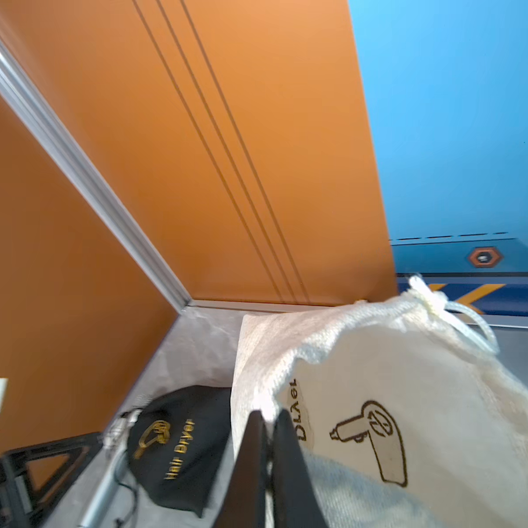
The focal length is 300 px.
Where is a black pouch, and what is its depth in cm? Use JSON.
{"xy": [178, 437], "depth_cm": 49.6}
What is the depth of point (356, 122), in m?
0.410
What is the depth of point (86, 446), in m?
0.290
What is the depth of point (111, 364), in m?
0.722
